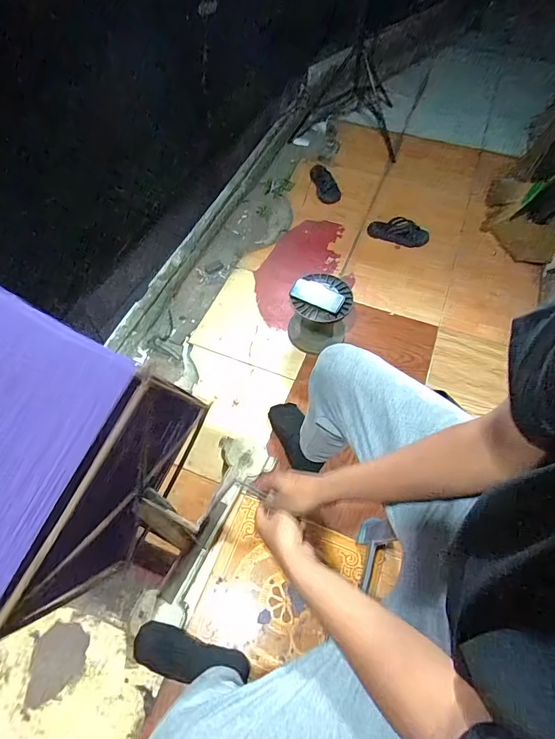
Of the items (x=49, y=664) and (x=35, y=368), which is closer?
(x=35, y=368)

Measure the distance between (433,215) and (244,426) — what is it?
1.138 meters

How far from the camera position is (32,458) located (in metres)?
0.494

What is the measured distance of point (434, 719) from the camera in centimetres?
36.4

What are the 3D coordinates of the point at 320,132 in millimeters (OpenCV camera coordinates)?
(209, -1149, 1950)

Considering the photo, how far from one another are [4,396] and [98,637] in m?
0.746

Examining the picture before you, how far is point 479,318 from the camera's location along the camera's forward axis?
139.3cm

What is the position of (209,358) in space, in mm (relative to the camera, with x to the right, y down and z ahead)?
(-230, -37, 1358)

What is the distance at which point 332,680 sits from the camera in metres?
0.475

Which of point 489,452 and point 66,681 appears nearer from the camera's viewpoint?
point 489,452

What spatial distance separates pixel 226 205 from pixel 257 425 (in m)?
0.986

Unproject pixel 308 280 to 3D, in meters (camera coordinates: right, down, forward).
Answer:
(0.096, -0.275, 1.238)

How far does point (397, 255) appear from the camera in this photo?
1553 mm

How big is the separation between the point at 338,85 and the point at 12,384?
6.831 feet

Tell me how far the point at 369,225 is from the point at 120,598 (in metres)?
1.524

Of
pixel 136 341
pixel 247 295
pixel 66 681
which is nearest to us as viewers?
pixel 66 681

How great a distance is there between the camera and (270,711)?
452 mm

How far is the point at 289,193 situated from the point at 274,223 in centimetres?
20.3

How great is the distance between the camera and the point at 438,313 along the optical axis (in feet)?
4.657

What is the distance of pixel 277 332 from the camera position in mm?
1409

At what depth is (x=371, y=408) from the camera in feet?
2.146

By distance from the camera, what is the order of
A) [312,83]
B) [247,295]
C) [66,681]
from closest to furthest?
[66,681]
[247,295]
[312,83]
